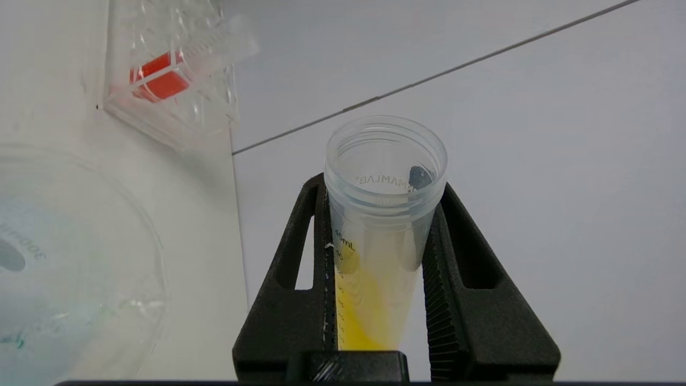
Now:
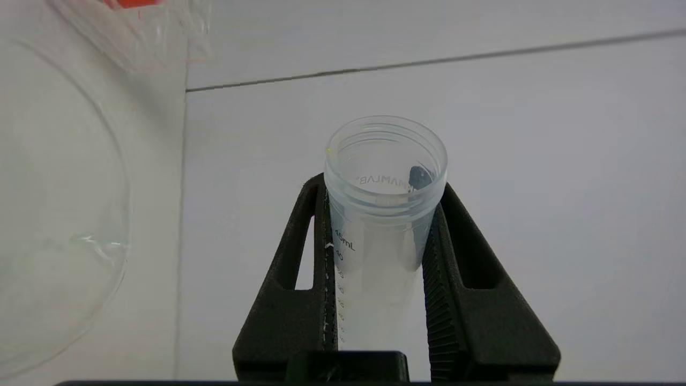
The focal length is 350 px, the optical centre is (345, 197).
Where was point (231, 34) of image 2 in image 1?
[262, 95]
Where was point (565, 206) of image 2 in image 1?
[635, 184]
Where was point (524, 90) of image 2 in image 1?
[557, 72]
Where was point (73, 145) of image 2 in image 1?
[140, 222]
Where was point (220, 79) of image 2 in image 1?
[259, 136]
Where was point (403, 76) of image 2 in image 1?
[425, 91]
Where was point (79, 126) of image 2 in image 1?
[143, 206]
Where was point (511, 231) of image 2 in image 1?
[577, 224]
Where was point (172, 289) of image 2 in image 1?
hidden
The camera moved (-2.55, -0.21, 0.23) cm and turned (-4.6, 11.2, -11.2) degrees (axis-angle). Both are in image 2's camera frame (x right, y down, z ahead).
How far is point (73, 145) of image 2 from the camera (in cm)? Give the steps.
In image 1: (140, 222)
Lens distortion: small
With the camera's turn undone = (140, 222) rotated by (4.6, -11.2, 11.2) degrees = (36, 142)
Disparity in x = 36 - 73 = -37 px
Pixels from centre = 36 - 345 = -309 px
Depth = (focal length · move right - pixels from centre · move ahead) / disparity = (350 · (-2.55) - (-309) · 0.23) / (-37) = (-892.5 - (-71.07)) / (-37) = -821.43 / (-37) = 22.2 cm
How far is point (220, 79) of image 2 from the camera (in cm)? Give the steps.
In image 1: (259, 136)
Lens distortion: small
With the camera's turn undone = (259, 136) rotated by (4.6, -11.2, 11.2) degrees = (198, 77)
Disparity in x = 198 - 220 = -22 px
Pixels from centre = 198 - 345 = -147 px
Depth = (focal length · move right - pixels from centre · move ahead) / disparity = (350 · (-2.55) - (-147) · 0.23) / (-22) = (-892.5 - (-33.81)) / (-22) = -858.69 / (-22) = 39.0 cm
